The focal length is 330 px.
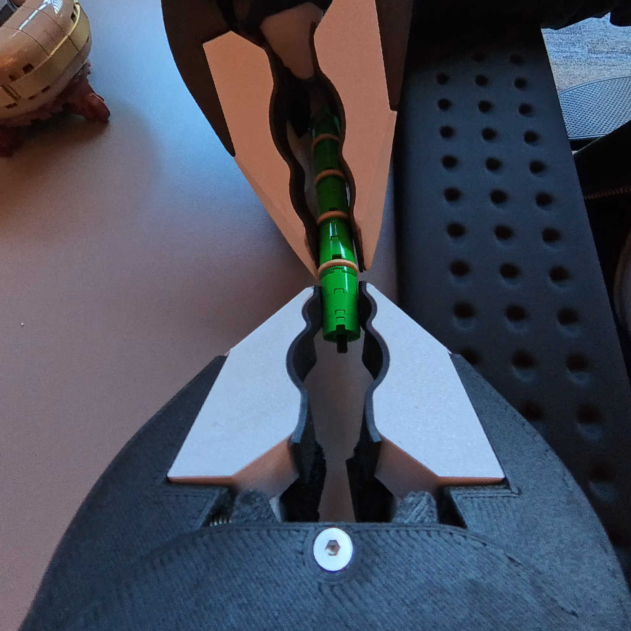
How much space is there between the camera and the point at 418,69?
7.86 inches

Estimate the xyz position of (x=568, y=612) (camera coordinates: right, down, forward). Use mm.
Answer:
(34, 40, 40)

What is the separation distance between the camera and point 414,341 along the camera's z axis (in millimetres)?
98

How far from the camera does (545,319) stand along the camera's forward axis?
14.0 cm

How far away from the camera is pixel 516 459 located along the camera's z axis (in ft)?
0.20

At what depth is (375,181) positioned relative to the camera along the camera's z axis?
0.14m

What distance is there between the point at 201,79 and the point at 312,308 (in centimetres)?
10.4

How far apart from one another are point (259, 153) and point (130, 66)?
0.18 m

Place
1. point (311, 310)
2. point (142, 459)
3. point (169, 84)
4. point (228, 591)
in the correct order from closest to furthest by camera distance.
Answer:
1. point (228, 591)
2. point (142, 459)
3. point (311, 310)
4. point (169, 84)

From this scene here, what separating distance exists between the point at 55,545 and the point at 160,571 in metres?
0.14

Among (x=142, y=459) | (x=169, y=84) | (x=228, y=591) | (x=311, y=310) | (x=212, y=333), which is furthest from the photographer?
(x=169, y=84)

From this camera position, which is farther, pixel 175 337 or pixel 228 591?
pixel 175 337

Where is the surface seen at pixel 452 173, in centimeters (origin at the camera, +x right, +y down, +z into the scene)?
(7.4, -7.6, 17.0)

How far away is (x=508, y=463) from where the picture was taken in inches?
2.45

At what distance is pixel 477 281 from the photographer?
0.487 feet

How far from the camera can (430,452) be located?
6.6 centimetres

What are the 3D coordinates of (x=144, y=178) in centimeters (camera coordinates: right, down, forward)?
(-10.2, -8.3, 21.0)

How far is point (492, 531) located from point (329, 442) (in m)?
0.10

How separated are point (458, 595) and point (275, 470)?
3.9cm

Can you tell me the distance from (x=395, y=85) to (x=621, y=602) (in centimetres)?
15.6

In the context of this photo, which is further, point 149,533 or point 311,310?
point 311,310

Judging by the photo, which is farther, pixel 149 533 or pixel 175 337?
pixel 175 337

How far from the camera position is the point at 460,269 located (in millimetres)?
154
